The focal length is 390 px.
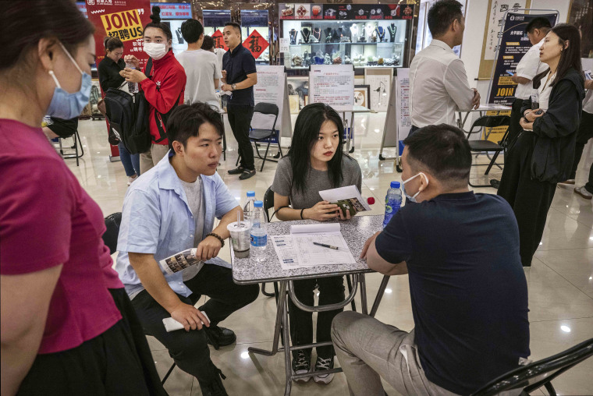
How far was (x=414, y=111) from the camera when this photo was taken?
12.1 feet

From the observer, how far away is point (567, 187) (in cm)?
504

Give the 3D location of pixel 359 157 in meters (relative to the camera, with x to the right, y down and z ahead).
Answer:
(0.99, -0.65, 6.23)

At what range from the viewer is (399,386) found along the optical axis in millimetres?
1477

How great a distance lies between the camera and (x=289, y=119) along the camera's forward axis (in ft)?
20.2

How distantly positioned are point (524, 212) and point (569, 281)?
0.62m

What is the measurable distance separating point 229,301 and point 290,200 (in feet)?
2.26

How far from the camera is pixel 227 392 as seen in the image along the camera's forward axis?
2066 millimetres

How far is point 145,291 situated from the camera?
71.3 inches

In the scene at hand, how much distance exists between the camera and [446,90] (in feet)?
11.2

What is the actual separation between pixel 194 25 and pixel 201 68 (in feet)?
1.55

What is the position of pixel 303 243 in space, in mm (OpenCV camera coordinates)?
(32, 218, 1883)

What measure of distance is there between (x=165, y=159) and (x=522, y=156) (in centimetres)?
260

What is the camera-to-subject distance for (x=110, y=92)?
3416 millimetres

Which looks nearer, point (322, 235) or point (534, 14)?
point (322, 235)

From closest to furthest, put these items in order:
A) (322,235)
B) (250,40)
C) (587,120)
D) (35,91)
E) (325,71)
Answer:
1. (35,91)
2. (322,235)
3. (587,120)
4. (325,71)
5. (250,40)

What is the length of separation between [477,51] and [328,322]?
5.76 meters

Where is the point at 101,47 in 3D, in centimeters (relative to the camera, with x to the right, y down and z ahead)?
(-249, -192, 504)

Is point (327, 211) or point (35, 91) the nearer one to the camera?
point (35, 91)

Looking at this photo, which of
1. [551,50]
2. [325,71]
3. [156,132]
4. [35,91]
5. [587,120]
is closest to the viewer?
[35,91]

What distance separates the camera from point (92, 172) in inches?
212

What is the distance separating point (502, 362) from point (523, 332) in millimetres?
125

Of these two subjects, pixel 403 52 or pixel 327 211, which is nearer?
pixel 327 211
